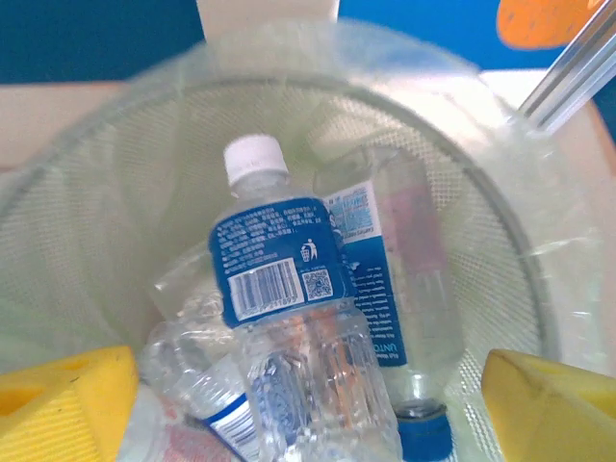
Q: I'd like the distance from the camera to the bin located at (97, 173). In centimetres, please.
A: approximately 19.7 cm
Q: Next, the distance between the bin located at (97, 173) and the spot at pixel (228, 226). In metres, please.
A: approximately 0.089 m
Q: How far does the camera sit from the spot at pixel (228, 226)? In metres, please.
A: approximately 0.162 m
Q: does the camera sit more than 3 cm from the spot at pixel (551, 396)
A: yep
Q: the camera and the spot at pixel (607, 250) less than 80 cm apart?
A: yep
